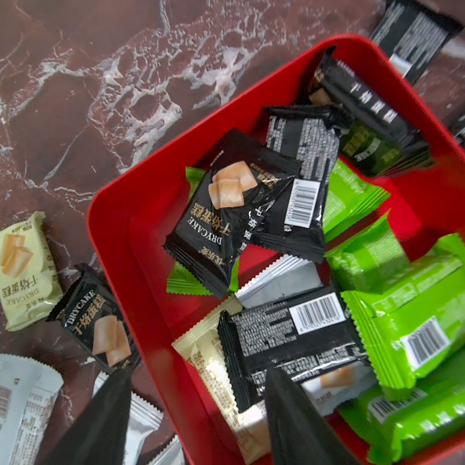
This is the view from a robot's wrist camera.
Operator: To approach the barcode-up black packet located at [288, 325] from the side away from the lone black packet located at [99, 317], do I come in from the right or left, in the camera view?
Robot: right
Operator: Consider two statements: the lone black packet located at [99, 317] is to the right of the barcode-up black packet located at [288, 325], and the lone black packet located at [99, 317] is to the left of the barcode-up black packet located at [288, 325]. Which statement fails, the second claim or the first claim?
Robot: the first claim
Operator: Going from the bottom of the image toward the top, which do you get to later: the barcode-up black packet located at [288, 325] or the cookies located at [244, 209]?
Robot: the cookies
